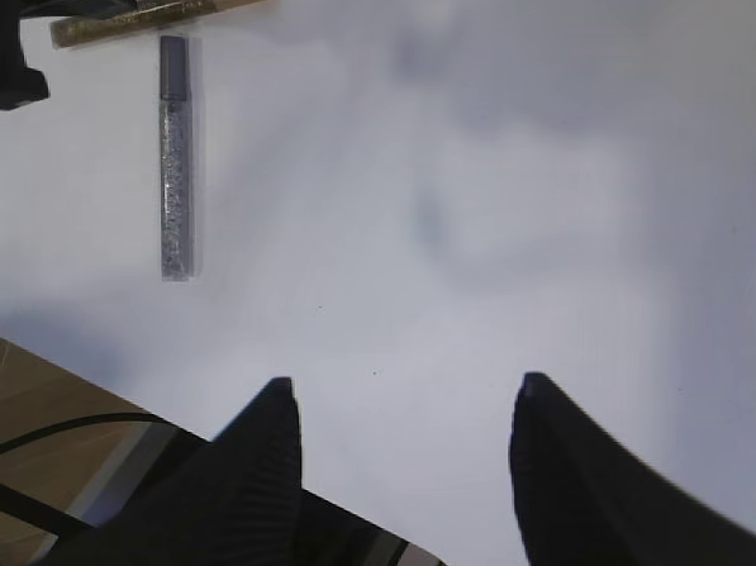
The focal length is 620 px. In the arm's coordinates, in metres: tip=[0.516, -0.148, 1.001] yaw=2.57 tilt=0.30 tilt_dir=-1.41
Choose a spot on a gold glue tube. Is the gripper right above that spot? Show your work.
Gold glue tube: at (165, 6)
Spot straight below the gripper: (475, 230)
Error right in the picture ≈ -0.164 m
Error up in the picture ≈ 0.113 m
Picture right, in the arm's axes = (cos(yaw), sin(yaw)) = (cos(2.57), sin(2.57)) = (-0.841, 0.541)
Picture up, in the arm's axes = (-sin(yaw), cos(yaw)) = (-0.541, -0.841)
Move = error right × picture right + error up × picture up = -0.164 × (-0.841, 0.541) + 0.113 × (-0.541, -0.841) = (0.077, -0.184) m
Goal = tip + move = (0.516, -0.148) + (0.077, -0.184) = (0.593, -0.332) m
Length of the move = √(0.077² + (-0.184)²) = 0.199 m
Lined up (within 0.02 m)? 0.199 ≥ 0.02, so no
